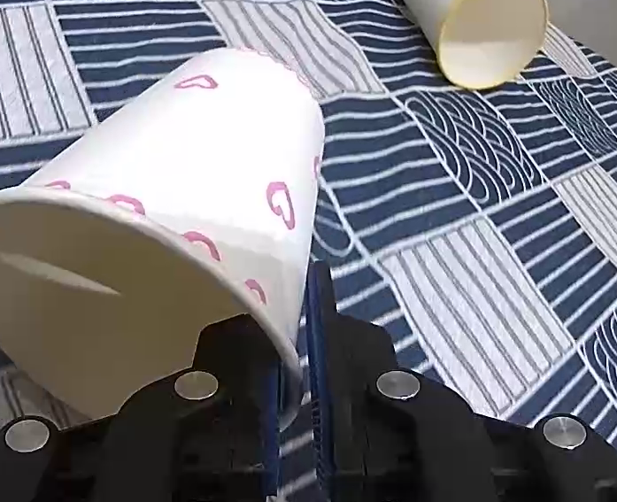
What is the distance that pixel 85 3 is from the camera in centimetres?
20.2

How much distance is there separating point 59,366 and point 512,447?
0.316 ft

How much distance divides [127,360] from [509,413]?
135 mm

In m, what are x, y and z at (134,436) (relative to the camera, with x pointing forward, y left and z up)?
(0.068, 0.023, -0.026)

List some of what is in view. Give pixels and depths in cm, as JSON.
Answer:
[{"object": "white heart-printed paper cup", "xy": [178, 211], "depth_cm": 8.4}]

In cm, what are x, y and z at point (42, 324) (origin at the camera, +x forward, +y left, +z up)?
(10.6, 5.6, -1.8)

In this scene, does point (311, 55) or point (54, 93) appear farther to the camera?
point (311, 55)

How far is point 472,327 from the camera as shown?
199mm

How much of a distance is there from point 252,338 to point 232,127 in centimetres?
4.3

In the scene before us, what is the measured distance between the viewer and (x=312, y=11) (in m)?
0.27

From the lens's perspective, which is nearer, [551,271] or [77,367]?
[77,367]

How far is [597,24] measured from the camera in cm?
88.8

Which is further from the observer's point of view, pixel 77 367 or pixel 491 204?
pixel 491 204

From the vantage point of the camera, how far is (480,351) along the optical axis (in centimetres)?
19.3

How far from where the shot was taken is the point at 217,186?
0.303 ft

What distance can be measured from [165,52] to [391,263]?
12.2cm

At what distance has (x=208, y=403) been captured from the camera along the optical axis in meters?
0.08

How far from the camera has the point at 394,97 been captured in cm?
25.9
